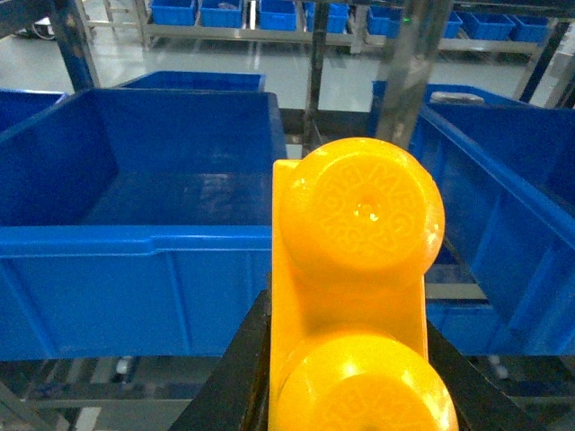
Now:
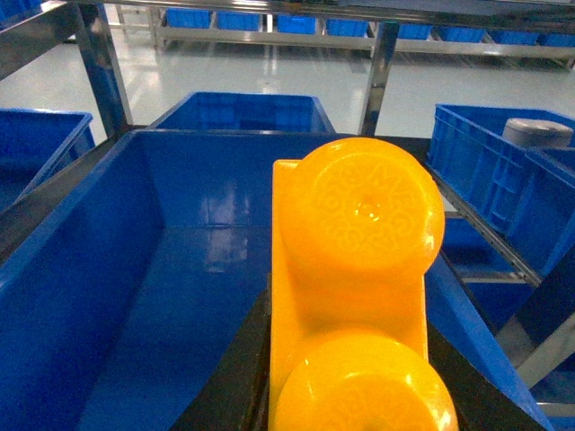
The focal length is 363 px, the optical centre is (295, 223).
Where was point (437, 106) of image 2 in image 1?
[373, 82]
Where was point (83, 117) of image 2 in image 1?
[59, 97]
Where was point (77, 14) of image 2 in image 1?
out of view
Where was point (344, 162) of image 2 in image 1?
moved
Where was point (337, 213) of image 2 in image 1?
moved
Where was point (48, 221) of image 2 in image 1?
[2, 133]
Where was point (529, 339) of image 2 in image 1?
hidden
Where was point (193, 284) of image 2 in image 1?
[134, 210]
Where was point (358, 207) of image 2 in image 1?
moved
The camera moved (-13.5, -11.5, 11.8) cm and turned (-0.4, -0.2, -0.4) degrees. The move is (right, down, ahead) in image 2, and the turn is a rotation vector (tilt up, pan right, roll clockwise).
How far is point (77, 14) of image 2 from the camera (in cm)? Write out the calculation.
Match in image 1: out of view, so can't triangulate
Estimated depth: about 74.0 cm
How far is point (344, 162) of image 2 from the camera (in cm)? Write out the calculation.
Match in image 1: it moved, so can't triangulate
Estimated depth: about 6.4 cm
